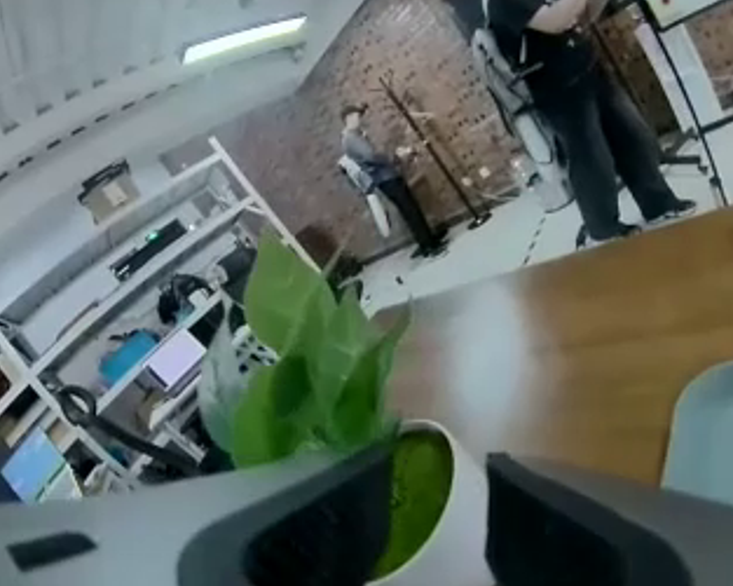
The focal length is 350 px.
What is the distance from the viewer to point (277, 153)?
5172 millimetres

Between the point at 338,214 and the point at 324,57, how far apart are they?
2.179 m

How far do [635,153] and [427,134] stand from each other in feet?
8.181

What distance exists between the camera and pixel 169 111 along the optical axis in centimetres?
309.9

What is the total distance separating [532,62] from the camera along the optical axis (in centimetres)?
114.0

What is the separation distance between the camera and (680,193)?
4.525 feet

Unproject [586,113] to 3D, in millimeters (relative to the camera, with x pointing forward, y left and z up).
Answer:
(1163, -883, 745)

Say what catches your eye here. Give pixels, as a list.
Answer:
- small white pot (439, 566)

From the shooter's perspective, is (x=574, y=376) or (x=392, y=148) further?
(x=392, y=148)

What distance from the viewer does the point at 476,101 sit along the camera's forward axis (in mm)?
2864

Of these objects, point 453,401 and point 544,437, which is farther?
point 453,401

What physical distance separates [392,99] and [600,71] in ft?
7.875

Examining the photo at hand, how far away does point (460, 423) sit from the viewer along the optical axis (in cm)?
31.9

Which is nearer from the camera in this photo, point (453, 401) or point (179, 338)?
point (453, 401)

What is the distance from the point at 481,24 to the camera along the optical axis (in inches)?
70.94

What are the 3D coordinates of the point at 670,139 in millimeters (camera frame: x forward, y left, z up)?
(1730, -2054, 1059)

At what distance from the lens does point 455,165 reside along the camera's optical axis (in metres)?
3.443

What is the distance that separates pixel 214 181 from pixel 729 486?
3409 mm
